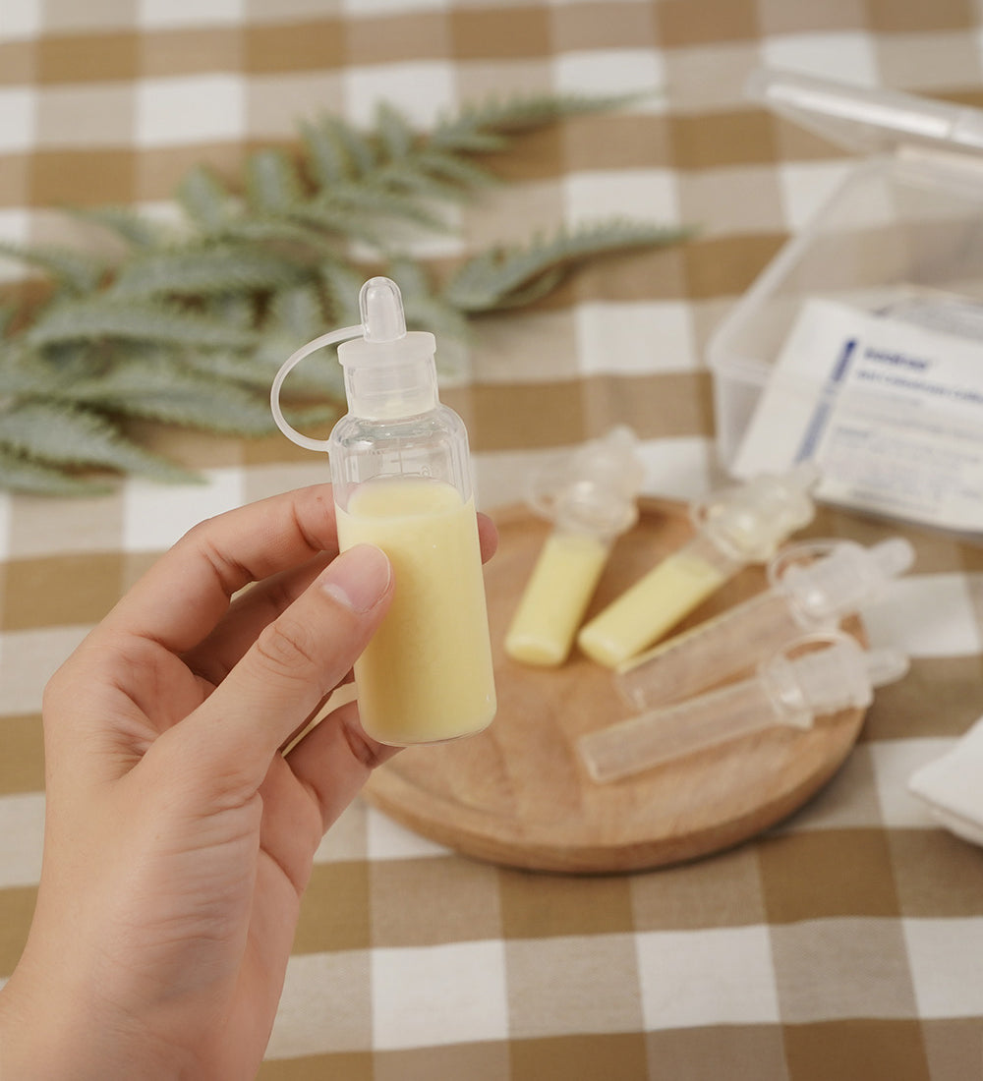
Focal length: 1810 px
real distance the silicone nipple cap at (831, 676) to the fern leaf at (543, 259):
0.27 m
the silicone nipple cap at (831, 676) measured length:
0.05 m
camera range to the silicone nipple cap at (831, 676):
0.57 m
